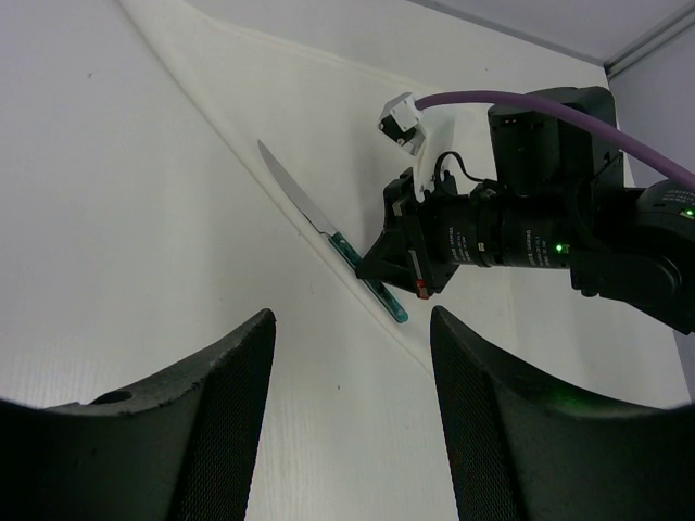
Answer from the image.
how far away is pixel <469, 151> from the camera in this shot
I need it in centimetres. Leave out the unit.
55.3
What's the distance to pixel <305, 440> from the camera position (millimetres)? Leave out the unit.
375
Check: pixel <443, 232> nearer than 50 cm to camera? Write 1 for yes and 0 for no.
1
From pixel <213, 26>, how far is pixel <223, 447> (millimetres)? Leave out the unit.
467
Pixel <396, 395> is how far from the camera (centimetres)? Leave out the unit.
42.4
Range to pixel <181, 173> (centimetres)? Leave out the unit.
38.8
